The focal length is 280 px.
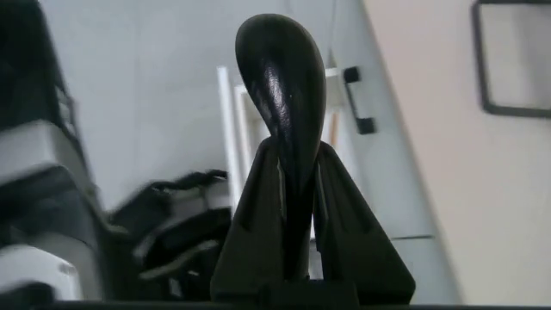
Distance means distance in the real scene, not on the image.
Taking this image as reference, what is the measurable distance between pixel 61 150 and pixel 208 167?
850mm

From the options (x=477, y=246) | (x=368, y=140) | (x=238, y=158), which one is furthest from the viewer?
(x=238, y=158)

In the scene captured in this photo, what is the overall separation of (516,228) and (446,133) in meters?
0.092

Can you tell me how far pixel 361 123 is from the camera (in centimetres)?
38.8

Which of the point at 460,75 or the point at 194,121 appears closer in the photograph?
the point at 460,75

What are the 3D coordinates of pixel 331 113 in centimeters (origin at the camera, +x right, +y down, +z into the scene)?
(14.5, -9.9, 70.6)

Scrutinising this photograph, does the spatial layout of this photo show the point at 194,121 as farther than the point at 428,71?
Yes

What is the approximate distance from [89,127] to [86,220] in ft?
4.047

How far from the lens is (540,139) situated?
0.241m

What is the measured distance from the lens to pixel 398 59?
0.272 meters

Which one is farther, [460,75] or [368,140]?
[368,140]

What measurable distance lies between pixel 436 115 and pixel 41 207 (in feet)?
1.326

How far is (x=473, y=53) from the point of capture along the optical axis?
26.8 centimetres

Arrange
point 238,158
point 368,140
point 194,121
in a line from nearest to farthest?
point 368,140, point 238,158, point 194,121

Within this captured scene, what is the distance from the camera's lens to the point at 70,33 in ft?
4.918

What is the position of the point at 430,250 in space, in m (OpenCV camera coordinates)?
(0.147, 0.091, 0.262)

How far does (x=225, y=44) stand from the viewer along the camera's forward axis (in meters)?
1.302

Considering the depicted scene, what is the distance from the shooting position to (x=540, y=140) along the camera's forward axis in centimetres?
24.0

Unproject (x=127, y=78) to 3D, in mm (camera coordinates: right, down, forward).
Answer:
(-696, -355, 1351)

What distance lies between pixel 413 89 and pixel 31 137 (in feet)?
1.283

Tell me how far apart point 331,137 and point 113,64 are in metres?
1.235

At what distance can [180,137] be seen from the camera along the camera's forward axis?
1.211 metres

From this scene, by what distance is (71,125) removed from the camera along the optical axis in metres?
0.333
